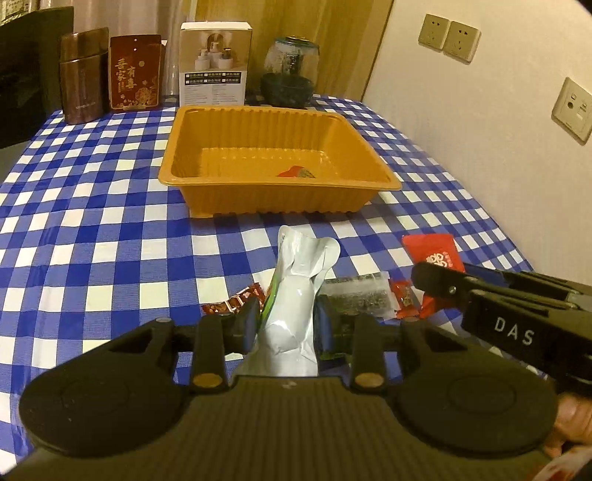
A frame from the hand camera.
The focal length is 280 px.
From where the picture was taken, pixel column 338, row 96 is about 29 inches away.
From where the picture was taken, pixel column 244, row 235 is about 12 inches away.
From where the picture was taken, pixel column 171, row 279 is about 10 inches away.
